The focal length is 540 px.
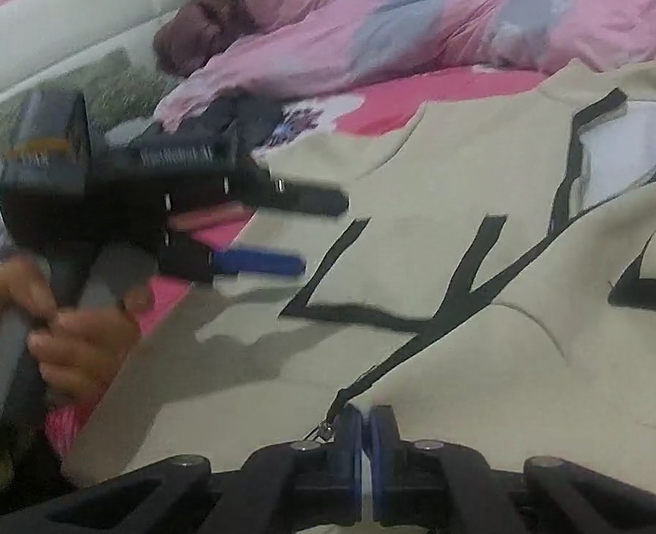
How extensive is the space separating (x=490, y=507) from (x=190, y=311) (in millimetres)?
328

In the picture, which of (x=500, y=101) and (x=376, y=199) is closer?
(x=376, y=199)

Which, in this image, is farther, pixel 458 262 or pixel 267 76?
pixel 267 76

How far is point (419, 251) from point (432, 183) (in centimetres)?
10.3

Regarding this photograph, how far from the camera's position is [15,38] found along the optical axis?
3.318 ft

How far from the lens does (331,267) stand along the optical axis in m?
0.379

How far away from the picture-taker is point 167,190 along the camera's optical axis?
9.79 inches

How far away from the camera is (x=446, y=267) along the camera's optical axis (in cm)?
33.7

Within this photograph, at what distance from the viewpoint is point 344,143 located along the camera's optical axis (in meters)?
0.565

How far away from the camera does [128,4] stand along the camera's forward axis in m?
1.192

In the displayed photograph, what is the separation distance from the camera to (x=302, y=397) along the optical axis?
274 mm

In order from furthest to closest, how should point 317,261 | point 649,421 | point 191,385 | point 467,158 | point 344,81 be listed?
point 344,81
point 467,158
point 317,261
point 191,385
point 649,421

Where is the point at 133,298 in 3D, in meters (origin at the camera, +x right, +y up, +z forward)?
(-0.100, -0.015, 0.267)

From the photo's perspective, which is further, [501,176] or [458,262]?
[501,176]

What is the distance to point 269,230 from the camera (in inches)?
17.31

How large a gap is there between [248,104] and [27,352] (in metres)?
0.645

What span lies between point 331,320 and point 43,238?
6.76 inches

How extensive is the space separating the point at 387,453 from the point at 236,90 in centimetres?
82.9

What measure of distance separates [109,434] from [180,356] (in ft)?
0.228

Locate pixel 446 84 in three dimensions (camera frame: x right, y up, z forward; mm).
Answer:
(163, 257, 719)

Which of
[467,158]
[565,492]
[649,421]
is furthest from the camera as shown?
[467,158]

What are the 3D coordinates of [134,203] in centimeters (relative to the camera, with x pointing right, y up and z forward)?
(-9.4, 3.2, 25.0)

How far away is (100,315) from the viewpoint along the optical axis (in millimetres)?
251
